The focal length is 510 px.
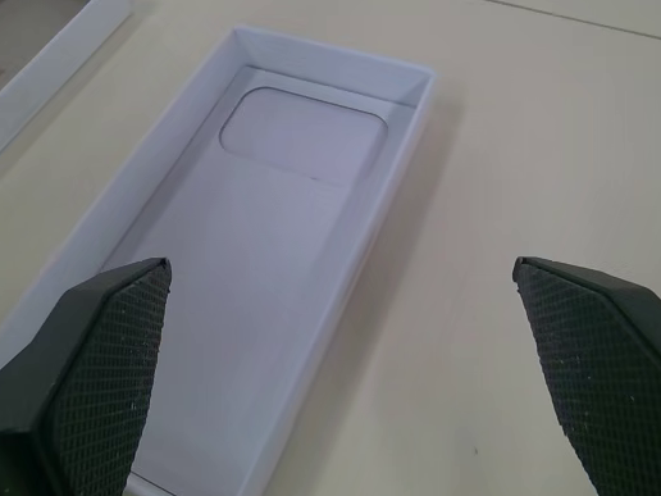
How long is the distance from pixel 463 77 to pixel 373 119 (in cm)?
5.4

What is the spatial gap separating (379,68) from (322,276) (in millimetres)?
102

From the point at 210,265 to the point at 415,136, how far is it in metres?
0.10

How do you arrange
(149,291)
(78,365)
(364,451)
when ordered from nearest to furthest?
(78,365), (149,291), (364,451)

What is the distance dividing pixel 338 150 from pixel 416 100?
43 mm

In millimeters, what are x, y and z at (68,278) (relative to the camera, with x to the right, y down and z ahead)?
(-110, 13, 205)

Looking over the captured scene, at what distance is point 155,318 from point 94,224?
0.14 metres

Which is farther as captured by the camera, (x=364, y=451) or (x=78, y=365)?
(x=364, y=451)

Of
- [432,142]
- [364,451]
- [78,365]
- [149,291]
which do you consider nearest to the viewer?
[78,365]

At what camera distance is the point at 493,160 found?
0.752 ft

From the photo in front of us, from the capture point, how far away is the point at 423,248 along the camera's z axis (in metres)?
0.21

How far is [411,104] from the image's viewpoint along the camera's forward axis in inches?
9.39

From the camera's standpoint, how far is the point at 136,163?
8.73 inches

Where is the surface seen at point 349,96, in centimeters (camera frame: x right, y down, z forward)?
(0.9, -7.4, 24.8)

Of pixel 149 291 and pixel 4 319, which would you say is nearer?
pixel 149 291

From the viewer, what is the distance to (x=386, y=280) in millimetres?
201

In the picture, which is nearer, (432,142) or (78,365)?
(78,365)

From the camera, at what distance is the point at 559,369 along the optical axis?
90mm

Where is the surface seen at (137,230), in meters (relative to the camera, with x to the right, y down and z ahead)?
(-0.088, -0.008, 0.225)

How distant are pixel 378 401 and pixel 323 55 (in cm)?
16.0

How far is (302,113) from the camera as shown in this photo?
25.2cm

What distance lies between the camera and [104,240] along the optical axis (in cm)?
21.7

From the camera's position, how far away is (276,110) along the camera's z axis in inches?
10.07
